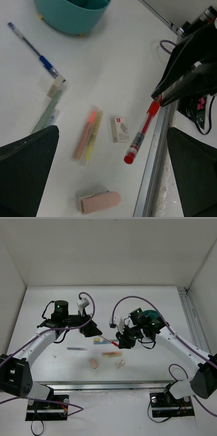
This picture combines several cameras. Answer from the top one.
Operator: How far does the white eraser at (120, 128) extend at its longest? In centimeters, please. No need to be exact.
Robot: roughly 5 cm
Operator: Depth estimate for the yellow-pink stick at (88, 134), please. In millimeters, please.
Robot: roughly 349 mm
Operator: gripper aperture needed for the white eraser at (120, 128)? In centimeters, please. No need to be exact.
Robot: roughly 3 cm
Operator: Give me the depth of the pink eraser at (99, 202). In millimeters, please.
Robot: roughly 294 mm
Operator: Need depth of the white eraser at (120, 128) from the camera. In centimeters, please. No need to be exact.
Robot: roughly 38 cm
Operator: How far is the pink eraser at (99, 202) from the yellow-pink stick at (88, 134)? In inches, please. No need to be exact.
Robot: roughly 5 in
